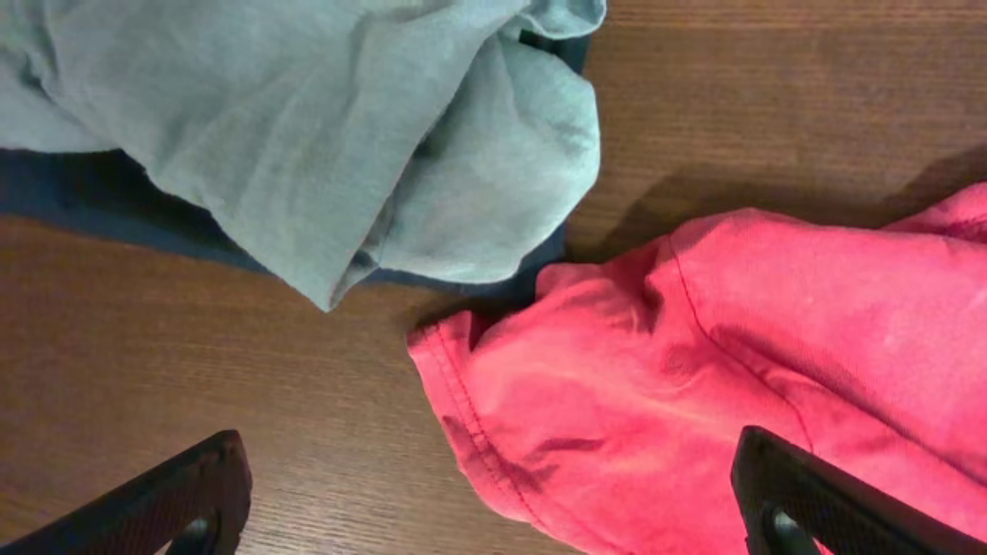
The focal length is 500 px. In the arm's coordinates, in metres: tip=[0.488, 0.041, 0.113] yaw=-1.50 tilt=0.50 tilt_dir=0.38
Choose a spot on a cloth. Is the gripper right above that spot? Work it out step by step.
Cloth: pixel (782, 324)
Spot straight below the gripper: (533, 370)
Gap right in the picture ~ 0.089 m
Gap up in the picture ~ 0.019 m
Picture right, in the arm's axes = (cos(yaw), sin(yaw)) = (cos(-1.50), sin(-1.50)) = (0.071, -0.997)
Picture up, in the arm's axes = (-sin(yaw), cos(yaw)) = (0.997, 0.071)
Move = gap right * picture right + gap up * picture up = 0.089 * (0.071, -0.997) + 0.019 * (0.997, 0.071) = (0.025, -0.087) m
Goal = tip + move = (0.488, 0.041) + (0.025, -0.087) = (0.513, -0.046) m
Distance to move = sqrt(0.025**2 + (-0.087)**2) = 0.091 m
Lined up (within 0.02 m)? 0.091 >= 0.02, so no
